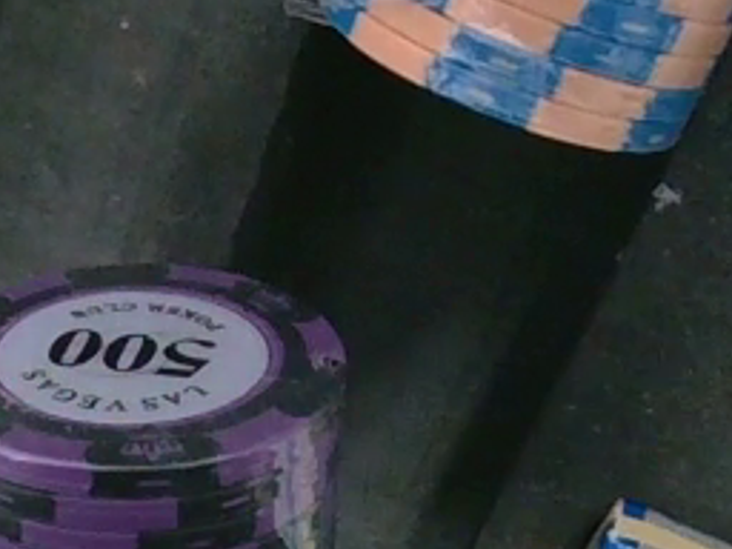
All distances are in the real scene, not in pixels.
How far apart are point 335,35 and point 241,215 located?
23 millimetres

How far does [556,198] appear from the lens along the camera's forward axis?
0.493 ft

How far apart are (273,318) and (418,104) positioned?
4.3 centimetres

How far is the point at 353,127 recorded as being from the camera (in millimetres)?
156

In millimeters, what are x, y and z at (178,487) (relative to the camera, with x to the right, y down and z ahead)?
(-16, 18, 102)

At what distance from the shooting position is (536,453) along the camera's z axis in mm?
147

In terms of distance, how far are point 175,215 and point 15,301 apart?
0.033 meters

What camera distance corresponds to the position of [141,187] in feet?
0.580

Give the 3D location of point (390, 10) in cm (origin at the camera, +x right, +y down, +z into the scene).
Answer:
(0.2, -2.5, 12.2)

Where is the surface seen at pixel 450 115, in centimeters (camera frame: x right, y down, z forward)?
(0.9, -1.9, 15.4)

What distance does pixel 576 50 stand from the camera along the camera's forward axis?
0.118 metres

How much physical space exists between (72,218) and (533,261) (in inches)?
2.72

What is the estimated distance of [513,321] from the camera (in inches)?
6.16

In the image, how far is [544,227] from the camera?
0.152 meters

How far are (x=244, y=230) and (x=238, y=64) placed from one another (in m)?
0.020

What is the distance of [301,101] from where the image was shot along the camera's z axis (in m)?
0.146

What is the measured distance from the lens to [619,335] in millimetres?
141
